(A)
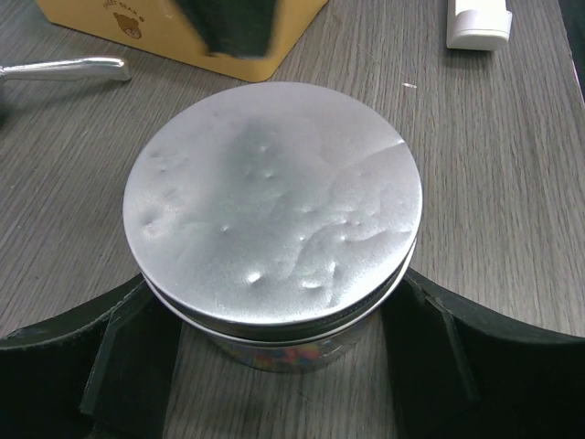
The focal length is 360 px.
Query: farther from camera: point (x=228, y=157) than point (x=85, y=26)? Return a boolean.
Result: False
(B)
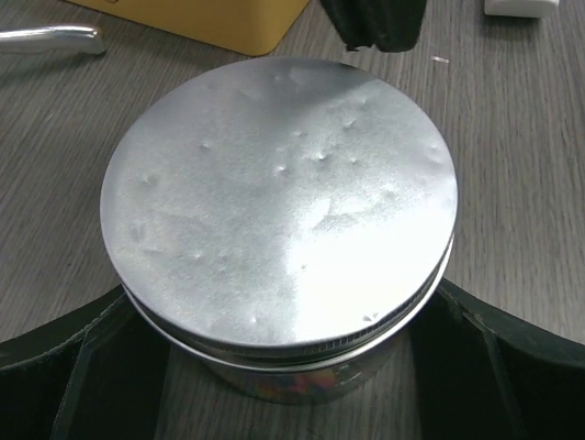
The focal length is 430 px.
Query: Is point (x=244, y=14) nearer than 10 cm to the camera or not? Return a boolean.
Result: False
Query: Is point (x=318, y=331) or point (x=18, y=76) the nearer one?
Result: Point (x=318, y=331)
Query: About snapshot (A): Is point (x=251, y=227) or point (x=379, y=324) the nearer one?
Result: Point (x=251, y=227)
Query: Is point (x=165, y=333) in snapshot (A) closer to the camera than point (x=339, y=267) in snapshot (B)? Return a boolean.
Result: False
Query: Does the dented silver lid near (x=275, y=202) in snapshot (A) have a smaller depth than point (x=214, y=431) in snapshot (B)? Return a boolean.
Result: True
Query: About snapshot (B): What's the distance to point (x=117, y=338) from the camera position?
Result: Approx. 9.1 cm
